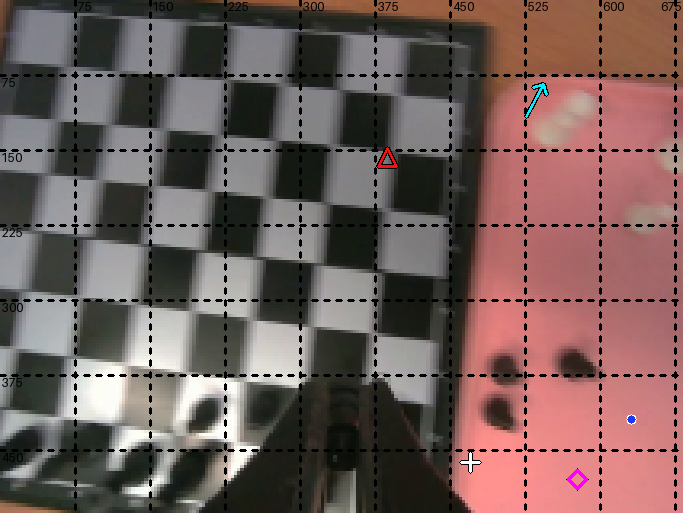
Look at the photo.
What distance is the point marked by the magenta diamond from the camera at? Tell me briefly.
About 21.5 centimeters.
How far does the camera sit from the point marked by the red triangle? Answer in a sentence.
I'd say 22.2 centimeters.
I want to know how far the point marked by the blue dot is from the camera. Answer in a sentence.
Its depth is about 21.7 centimeters.
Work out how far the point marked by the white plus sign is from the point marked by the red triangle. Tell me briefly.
Just about 16.6 centimeters.
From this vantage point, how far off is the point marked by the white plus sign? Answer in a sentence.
The point marked by the white plus sign sits about 21.8 centimeters away.
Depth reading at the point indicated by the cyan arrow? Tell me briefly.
23.2 centimeters or so.
